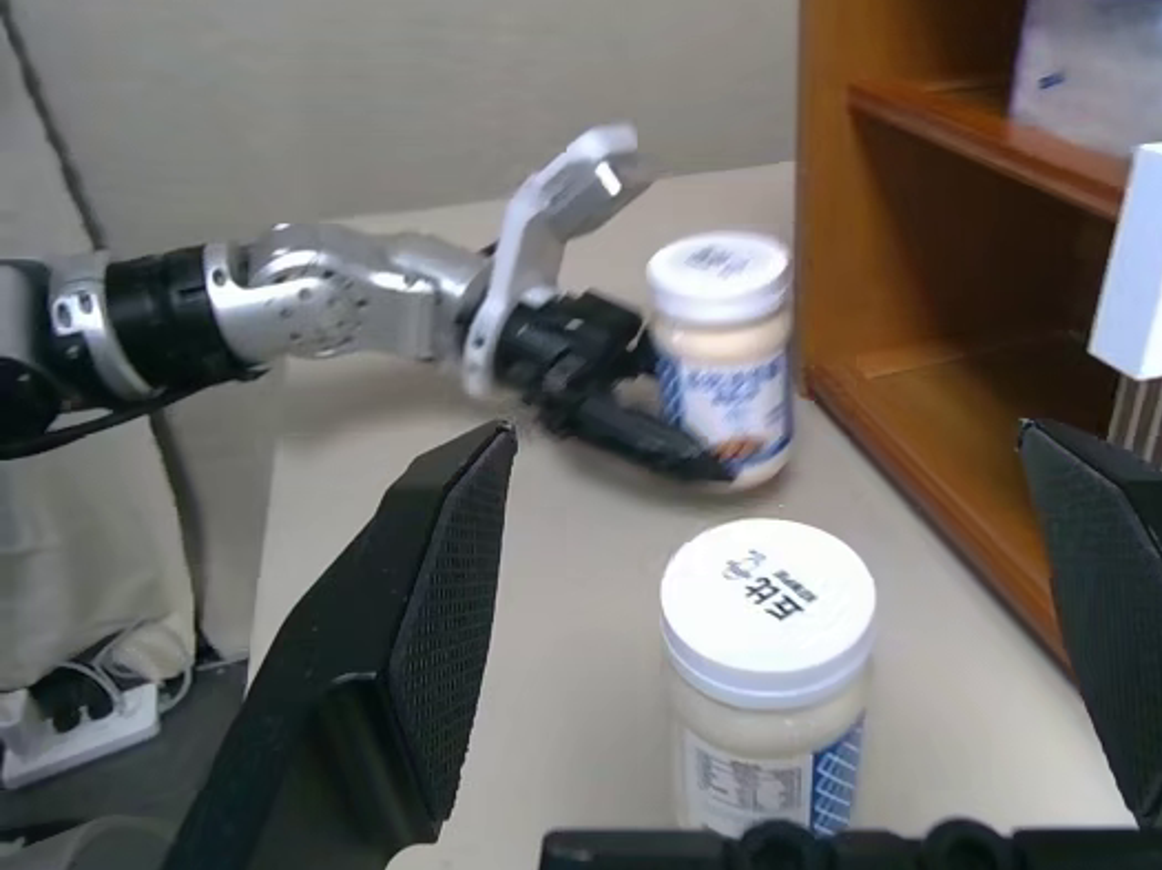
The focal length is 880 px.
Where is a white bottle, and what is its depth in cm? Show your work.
Location: (764, 598)
Opposite edges: (667, 678), (866, 678)
Span in the image = 866 - 667 = 199 px
True span ≈ 4.8 cm
Depth = focal length · true span / span in the image = 880 · 4.8 / 199 = 21.2 cm
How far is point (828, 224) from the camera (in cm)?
40.8
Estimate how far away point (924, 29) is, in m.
0.372
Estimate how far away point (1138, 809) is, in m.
0.078
